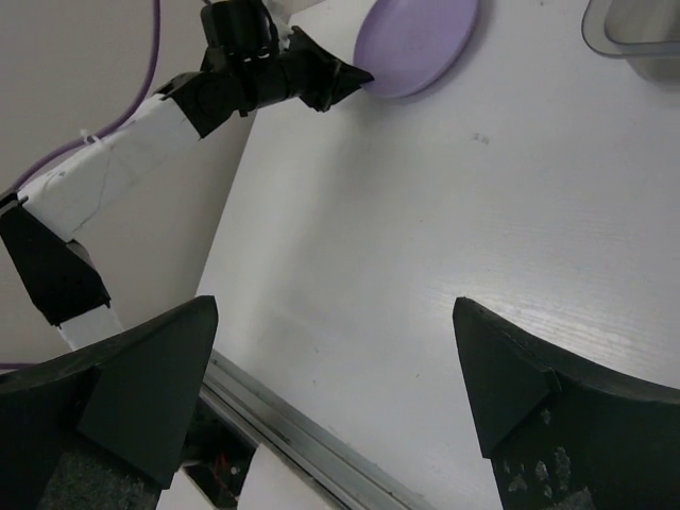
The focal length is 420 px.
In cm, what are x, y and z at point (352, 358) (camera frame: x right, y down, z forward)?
(0.3, 13.2, 51.7)

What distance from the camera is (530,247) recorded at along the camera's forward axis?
0.401 m

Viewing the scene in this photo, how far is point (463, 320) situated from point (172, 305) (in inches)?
33.52

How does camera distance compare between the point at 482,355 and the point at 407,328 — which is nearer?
the point at 482,355

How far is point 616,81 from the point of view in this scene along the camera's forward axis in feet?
1.272

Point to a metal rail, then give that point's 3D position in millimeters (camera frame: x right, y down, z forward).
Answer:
(309, 447), at (-51, 249, 529)

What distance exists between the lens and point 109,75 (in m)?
0.741

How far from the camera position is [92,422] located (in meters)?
0.079

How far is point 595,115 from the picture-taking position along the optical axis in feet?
1.287

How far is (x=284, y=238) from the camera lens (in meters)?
0.686

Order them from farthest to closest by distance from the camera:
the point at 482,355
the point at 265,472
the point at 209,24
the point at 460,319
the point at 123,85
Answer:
1. the point at 123,85
2. the point at 265,472
3. the point at 209,24
4. the point at 460,319
5. the point at 482,355

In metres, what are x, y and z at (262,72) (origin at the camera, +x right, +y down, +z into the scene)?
(-0.103, -0.213, 0.493)

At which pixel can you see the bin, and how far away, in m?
(627,32), 0.326 m

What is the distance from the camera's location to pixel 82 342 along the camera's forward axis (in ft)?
1.449

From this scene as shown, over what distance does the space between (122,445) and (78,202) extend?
405mm

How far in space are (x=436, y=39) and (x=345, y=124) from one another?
0.178m

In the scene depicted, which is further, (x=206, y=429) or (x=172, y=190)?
(x=172, y=190)

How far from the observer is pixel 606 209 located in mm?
364

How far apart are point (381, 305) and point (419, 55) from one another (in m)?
0.350
